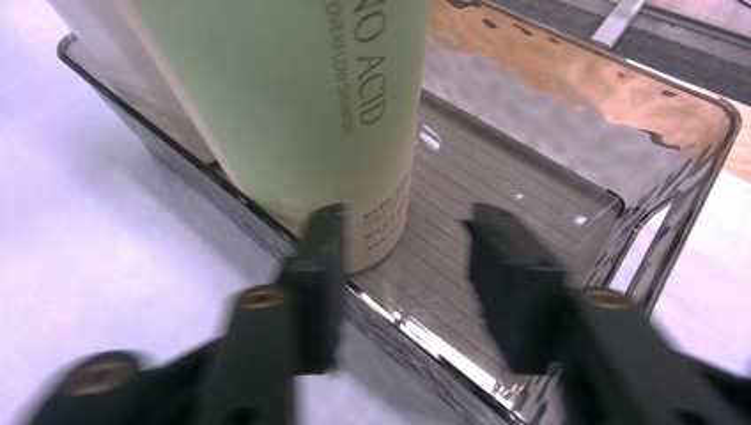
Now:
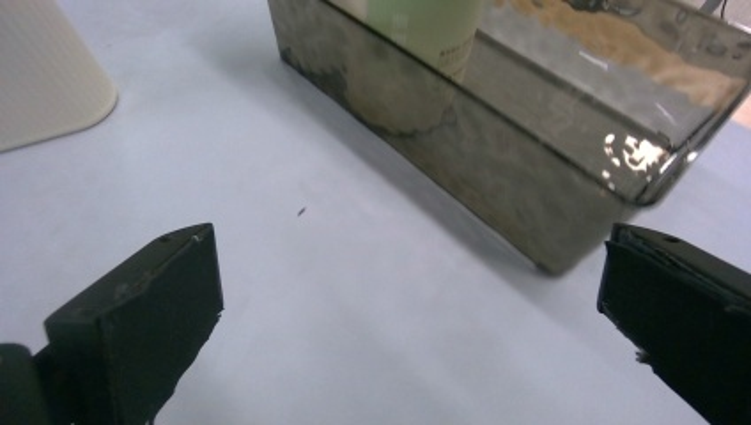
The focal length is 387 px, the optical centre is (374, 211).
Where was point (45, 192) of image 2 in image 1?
out of view
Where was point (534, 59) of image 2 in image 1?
[456, 104]
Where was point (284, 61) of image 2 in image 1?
[152, 152]
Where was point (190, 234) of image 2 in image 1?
on the gripper
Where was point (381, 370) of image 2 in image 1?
out of view
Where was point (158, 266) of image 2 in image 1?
on the gripper
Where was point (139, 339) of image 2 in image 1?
on the gripper
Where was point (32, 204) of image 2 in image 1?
out of view
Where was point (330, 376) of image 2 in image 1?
out of view
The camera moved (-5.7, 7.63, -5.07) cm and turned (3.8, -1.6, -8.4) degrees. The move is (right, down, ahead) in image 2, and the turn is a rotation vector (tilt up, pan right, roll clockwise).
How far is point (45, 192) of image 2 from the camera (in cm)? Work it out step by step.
In image 1: out of view, so can't triangulate
Depth ≈ 23.2 cm
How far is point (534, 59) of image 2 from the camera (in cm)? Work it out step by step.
In image 1: (456, 104)
Lens distortion: small
With the camera's turn undone = (456, 104) rotated by (-3.8, 1.6, 8.4) degrees = (479, 144)
Shift in y = 144 - 59 = 85 px
Pixels from centre = 144 - 211 = -67 px
Depth = (focal length × move down - pixels from centre × move ahead) / shift = (387 × 7.63 - (-67) × (-5.07)) / 85 = (2952.81 - 339.69) / 85 = 2613.12 / 85 = 30.7 cm
